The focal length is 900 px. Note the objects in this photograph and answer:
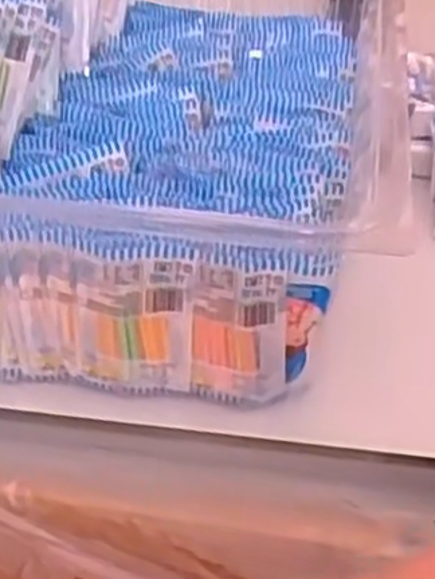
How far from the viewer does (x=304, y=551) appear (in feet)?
1.308

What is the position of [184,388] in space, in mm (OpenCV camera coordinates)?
(-19, 56, 506)

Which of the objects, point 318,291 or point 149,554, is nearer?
point 149,554

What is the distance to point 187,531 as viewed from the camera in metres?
0.402

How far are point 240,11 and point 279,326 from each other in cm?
41.6

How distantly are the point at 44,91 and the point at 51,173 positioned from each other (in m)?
0.104

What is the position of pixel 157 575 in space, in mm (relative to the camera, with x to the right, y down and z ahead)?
(-27, 132, 404)

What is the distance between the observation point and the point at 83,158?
515 millimetres

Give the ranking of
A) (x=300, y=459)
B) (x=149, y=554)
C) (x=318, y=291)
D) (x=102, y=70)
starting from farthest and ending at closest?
(x=102, y=70) > (x=300, y=459) > (x=318, y=291) > (x=149, y=554)

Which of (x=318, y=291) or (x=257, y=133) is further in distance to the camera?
(x=257, y=133)

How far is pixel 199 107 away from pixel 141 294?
17.7 cm

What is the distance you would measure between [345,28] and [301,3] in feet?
0.176

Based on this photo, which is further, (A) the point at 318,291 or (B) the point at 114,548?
(A) the point at 318,291

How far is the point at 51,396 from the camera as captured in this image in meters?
0.508

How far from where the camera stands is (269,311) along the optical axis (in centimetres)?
45.3

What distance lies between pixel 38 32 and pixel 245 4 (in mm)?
286

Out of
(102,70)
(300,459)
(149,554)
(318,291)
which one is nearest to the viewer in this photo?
(149,554)

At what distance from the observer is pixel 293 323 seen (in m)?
0.459

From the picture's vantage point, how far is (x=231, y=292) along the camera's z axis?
453 millimetres

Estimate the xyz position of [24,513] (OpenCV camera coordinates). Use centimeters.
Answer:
(-9.1, 10.6, 41.7)

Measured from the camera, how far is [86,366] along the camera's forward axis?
0.503 meters

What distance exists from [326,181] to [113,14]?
29.4 centimetres

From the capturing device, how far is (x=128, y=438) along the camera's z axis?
0.537m
